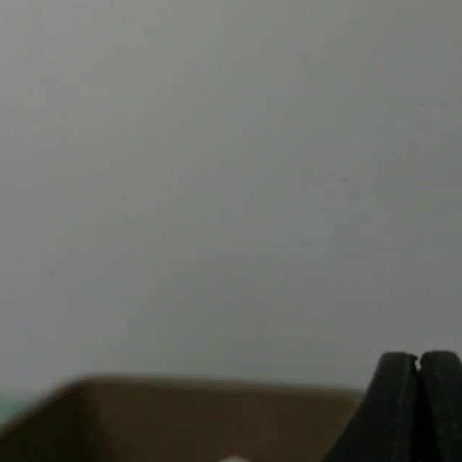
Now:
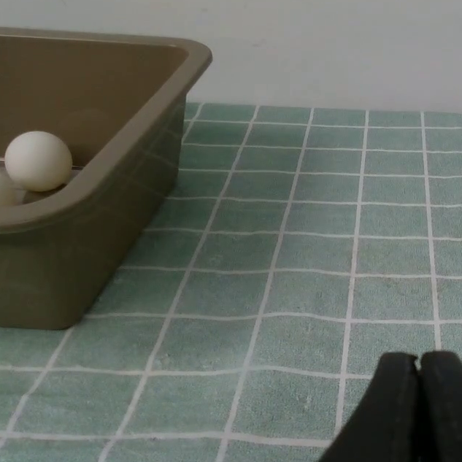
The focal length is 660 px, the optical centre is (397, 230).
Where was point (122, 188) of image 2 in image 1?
out of view
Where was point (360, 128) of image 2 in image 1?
out of view
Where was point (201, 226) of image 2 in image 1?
out of view
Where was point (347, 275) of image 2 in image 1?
out of view
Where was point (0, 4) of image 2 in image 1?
[212, 338]
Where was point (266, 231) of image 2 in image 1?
out of view
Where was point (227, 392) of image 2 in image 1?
out of view
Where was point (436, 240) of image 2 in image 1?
out of view
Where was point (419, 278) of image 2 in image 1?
out of view
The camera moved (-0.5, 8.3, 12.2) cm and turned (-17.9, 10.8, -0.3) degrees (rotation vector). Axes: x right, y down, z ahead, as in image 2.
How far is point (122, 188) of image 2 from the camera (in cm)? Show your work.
In image 1: out of view, so can't triangulate
Depth ≈ 36.5 cm
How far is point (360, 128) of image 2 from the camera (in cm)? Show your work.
In image 1: out of view, so can't triangulate
Depth ≈ 54.9 cm
